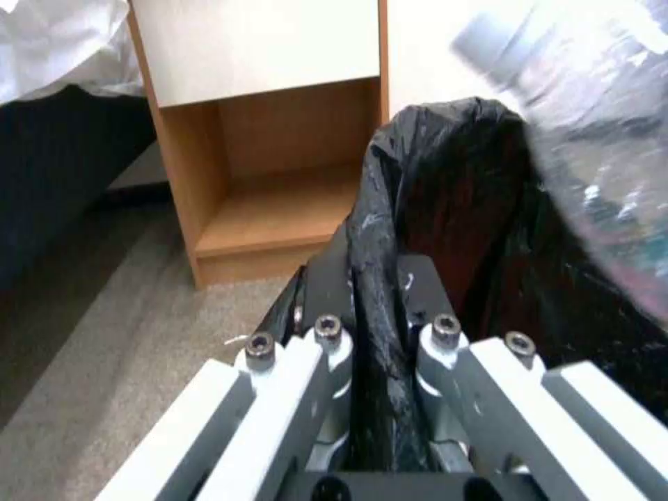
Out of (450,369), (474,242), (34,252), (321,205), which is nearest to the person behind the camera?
(450,369)

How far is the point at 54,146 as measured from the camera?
1.561ft

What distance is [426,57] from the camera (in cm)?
91.1

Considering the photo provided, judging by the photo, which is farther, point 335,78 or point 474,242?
point 335,78

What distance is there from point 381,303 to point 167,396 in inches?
20.79

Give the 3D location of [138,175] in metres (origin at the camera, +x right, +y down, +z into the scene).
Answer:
(-0.599, -0.166, 1.034)

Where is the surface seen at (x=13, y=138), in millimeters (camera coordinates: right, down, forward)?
(-392, -100, 410)

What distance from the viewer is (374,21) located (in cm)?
51.8

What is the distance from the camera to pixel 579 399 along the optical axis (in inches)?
2.55

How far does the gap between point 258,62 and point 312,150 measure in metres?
0.40

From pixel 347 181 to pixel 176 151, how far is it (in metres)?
0.39

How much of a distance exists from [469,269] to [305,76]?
43.2 cm

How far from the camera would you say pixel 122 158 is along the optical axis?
25.38 inches

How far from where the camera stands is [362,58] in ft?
1.77

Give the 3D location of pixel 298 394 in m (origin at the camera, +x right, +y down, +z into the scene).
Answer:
(-0.007, 0.022, 0.066)

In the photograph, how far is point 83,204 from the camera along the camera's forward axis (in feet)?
1.76

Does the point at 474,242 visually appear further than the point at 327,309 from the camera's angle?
Yes

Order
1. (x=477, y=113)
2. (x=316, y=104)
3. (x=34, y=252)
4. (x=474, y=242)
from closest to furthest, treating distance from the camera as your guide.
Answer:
1. (x=477, y=113)
2. (x=474, y=242)
3. (x=34, y=252)
4. (x=316, y=104)

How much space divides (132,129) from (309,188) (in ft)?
1.27

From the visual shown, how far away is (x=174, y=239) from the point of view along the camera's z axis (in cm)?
86.1

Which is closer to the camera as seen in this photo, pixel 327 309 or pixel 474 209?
pixel 327 309

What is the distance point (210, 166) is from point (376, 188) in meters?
0.73

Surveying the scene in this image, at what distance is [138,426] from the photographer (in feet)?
1.61
